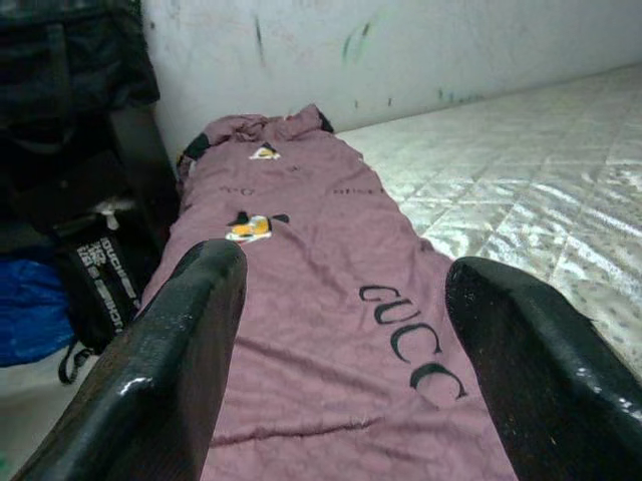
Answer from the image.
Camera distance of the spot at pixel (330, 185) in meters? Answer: The spot at pixel (330, 185) appears at a camera distance of 0.850 m.
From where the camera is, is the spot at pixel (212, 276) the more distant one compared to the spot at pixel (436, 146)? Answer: No.
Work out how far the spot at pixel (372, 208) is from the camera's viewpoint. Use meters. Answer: The spot at pixel (372, 208) appears at a camera distance of 0.705 m.
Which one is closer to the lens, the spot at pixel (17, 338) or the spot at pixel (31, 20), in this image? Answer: Of the spot at pixel (17, 338) and the spot at pixel (31, 20), nearest the camera position is the spot at pixel (31, 20).
